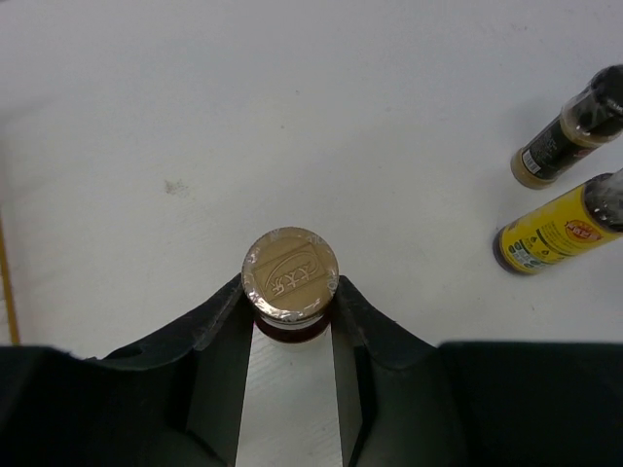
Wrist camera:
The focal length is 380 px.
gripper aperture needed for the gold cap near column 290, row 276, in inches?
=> 1.0 inches
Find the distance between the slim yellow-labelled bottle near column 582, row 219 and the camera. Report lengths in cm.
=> 21.7 centimeters
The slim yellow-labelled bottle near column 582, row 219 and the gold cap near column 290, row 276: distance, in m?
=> 0.202 meters
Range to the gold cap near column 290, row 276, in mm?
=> 99 millimeters
